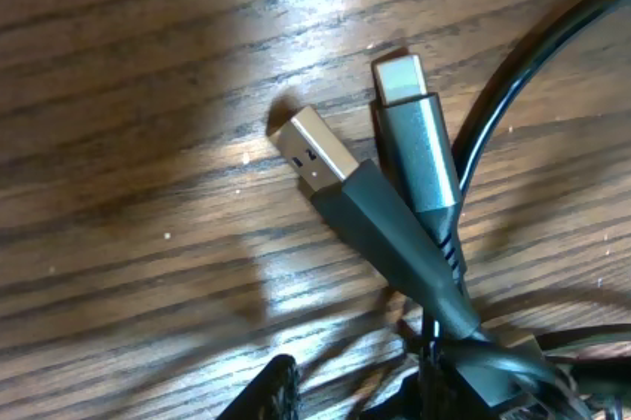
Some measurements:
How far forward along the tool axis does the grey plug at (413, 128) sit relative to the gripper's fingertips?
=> Roughly 1.3 cm ahead of the tips.
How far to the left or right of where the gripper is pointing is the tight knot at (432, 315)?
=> Best guess: 1.4 cm to the right.
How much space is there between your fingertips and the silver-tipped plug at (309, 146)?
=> Looks like 4.8 cm.
